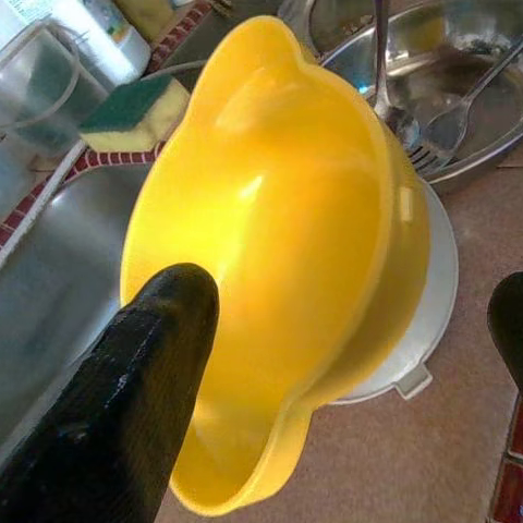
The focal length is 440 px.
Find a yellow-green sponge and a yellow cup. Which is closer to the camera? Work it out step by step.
Yellow-green sponge: pixel (140, 113), depth ≈ 36.7 cm
Yellow cup: pixel (280, 187), depth ≈ 17.8 cm
Comparison: 17.8 < 36.7
Closer: yellow cup
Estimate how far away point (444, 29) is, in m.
0.24
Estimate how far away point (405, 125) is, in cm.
21.1
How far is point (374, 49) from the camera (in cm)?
25.3
